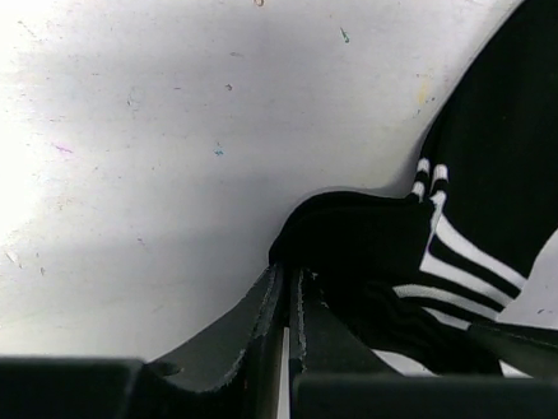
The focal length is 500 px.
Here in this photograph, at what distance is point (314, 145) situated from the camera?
0.473 ft

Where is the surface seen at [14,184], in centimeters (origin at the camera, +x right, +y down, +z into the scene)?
(-6.3, -0.6, 12.1)

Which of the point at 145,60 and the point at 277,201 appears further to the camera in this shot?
the point at 277,201

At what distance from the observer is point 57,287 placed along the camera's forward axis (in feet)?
0.433

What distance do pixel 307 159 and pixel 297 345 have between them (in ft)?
0.227

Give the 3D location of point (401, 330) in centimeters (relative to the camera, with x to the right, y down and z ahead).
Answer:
(4.2, 4.1, 16.6)

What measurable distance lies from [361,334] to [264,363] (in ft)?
0.291

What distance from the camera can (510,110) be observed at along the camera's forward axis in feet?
0.529

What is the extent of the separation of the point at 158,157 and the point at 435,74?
86 mm

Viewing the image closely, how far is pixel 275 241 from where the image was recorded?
14.9cm

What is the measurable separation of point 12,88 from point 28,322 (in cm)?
6.0

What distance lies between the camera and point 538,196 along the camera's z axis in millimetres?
178

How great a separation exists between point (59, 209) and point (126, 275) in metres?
0.025

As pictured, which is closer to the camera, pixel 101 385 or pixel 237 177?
pixel 101 385

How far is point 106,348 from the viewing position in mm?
142

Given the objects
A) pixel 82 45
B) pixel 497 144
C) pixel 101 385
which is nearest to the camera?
pixel 101 385

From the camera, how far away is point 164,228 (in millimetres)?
137

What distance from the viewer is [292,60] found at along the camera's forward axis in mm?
134

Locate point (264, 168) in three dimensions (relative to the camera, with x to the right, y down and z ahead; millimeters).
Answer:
(-4, -11, 141)

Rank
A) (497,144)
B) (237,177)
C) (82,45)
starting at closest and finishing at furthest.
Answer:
(82,45) → (237,177) → (497,144)

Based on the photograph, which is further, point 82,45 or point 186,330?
point 186,330

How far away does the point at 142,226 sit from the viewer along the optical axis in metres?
0.135

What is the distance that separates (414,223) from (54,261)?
106 mm
